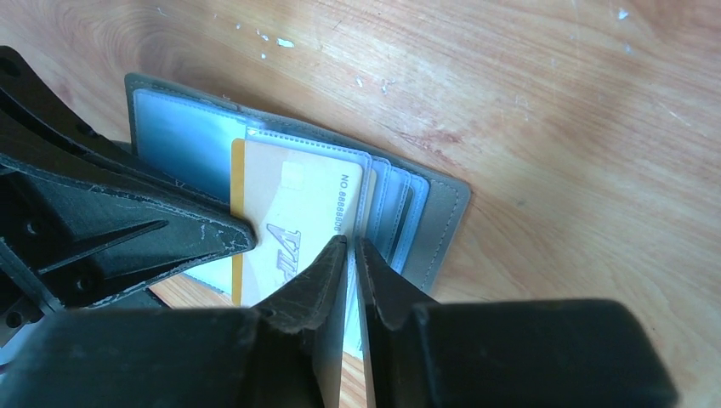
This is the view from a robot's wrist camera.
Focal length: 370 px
### Quick one: is the yellow-orange credit card at pixel (290,200) leftward of the tool tip?
Yes.

### How far is the yellow-orange credit card at pixel (290,200) beyond where the jaws currently end, along the gripper axis, in inches?
0.6 inches.

